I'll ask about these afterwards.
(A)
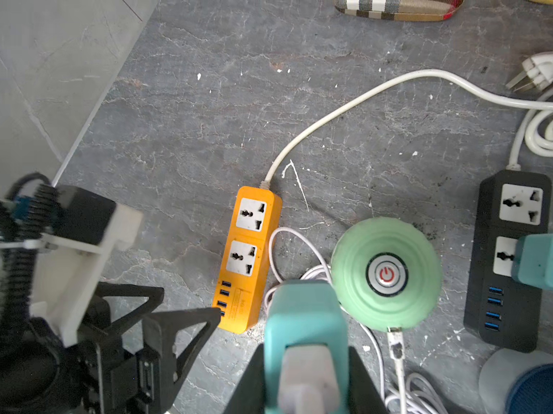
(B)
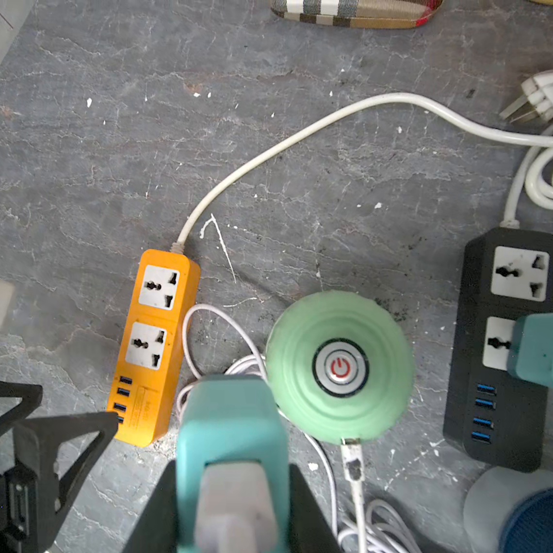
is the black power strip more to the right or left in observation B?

Right.

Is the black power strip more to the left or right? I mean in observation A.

Right.

